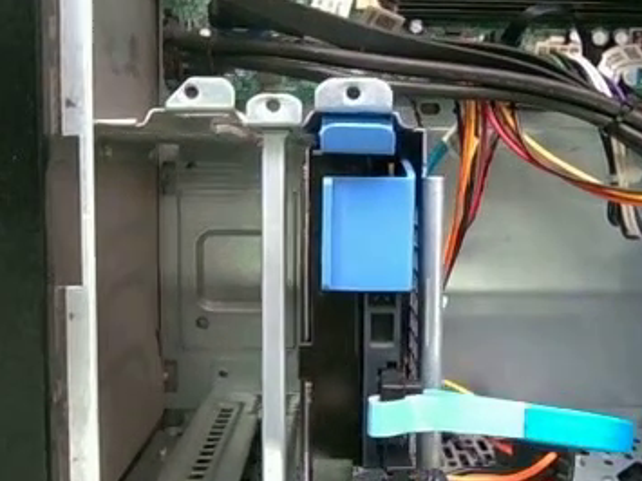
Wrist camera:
far object the grey drive cage located at [205, 243] vs the disk located at [368, 235]: the grey drive cage
straight-line distance the disk located at [368, 235] to the grey drive cage located at [205, 243]: 168 mm
the point at [559, 183] distance from lens: 319 mm
the point at [519, 17] farther than the point at [322, 367] by: 105 mm
